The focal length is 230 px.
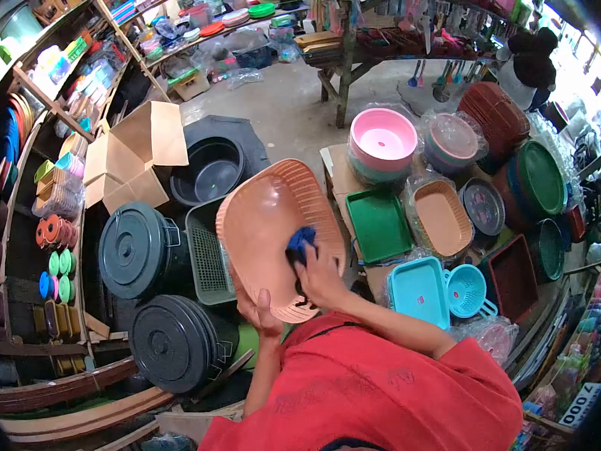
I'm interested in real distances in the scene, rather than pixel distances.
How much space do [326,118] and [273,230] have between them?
5.903 feet

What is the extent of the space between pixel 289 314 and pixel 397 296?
0.542 meters

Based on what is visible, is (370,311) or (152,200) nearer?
(370,311)

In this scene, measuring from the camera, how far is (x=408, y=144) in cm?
95.5

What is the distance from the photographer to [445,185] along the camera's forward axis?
898mm

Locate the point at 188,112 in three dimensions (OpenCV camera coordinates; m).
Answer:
(-1.275, -1.297, 2.217)

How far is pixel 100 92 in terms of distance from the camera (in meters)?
1.569

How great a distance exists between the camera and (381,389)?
0.745 ft

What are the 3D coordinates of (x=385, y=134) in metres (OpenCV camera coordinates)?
(0.411, -0.434, 1.002)

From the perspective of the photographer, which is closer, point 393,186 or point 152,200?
point 393,186

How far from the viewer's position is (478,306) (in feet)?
2.416

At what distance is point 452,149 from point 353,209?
0.574m

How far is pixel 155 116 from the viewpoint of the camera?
1.334 meters

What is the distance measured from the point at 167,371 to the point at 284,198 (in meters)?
1.030

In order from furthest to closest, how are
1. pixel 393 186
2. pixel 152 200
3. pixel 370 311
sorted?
pixel 152 200 → pixel 393 186 → pixel 370 311

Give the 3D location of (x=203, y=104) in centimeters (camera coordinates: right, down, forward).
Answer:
(-109.6, -138.7, 222.6)

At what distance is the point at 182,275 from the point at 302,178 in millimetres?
1034

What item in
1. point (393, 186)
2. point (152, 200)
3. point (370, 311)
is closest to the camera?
point (370, 311)

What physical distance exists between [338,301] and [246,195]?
27.5 centimetres

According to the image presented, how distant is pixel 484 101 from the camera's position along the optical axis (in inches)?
34.69

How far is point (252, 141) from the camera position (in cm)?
187.0

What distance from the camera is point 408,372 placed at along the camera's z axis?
0.243 metres
